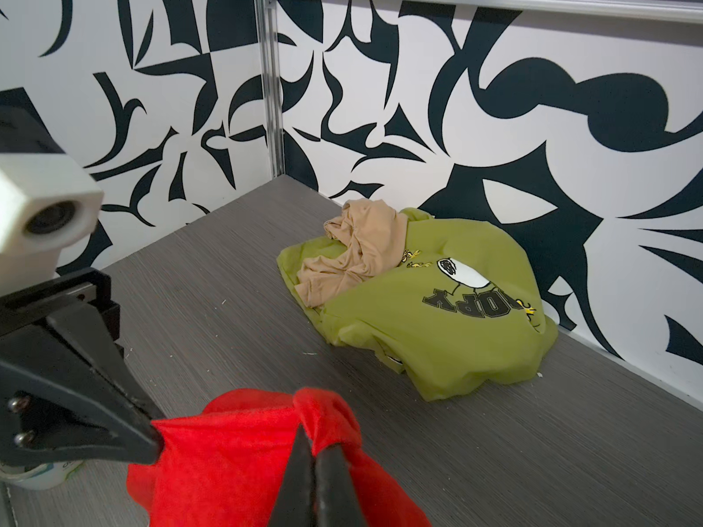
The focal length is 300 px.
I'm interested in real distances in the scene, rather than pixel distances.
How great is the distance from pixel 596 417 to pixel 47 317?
0.612m

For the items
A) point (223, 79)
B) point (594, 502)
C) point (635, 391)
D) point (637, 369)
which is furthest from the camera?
point (223, 79)

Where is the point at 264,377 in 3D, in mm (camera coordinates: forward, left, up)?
(433, 134, -161)

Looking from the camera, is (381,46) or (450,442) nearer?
(450,442)

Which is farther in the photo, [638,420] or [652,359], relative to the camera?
[652,359]

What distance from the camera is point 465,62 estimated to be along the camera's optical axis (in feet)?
1.607

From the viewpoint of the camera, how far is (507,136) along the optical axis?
504 mm

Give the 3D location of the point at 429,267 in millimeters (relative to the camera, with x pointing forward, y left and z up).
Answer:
(488, -119, -6)

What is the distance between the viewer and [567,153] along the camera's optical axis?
1.532 ft

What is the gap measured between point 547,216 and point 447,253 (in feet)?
0.517

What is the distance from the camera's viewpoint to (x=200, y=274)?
1.829ft

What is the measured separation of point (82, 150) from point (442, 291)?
676 millimetres

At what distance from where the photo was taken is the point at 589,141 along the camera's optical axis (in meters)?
0.445

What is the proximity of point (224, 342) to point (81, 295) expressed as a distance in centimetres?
31.9

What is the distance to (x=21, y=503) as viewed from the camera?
0.978 ft

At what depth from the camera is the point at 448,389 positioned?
0.375 m

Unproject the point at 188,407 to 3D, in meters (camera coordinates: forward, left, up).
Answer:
(0.392, 0.232, -0.191)

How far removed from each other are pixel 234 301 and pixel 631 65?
0.624 m

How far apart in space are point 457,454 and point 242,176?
0.762 metres

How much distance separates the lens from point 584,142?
17.68 inches

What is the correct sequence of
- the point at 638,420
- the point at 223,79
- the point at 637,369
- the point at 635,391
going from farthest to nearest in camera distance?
the point at 223,79 > the point at 637,369 > the point at 635,391 > the point at 638,420

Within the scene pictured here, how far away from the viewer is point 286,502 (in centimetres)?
5.8
